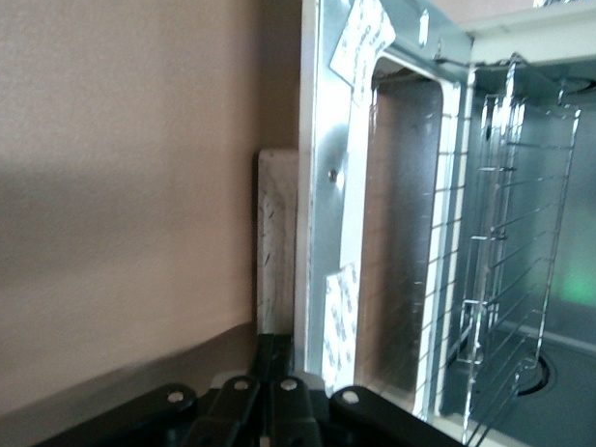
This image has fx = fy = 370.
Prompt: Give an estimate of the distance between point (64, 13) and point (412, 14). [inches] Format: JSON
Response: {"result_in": 5.7}

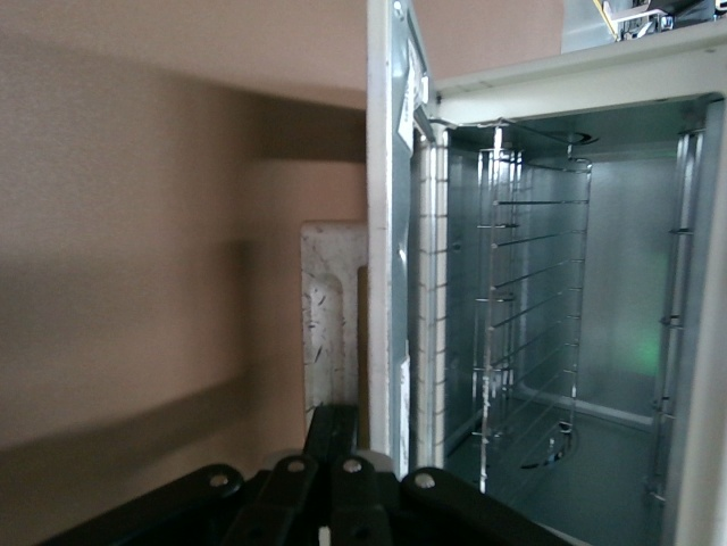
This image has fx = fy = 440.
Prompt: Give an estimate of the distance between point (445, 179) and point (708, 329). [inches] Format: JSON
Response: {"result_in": 6.4}

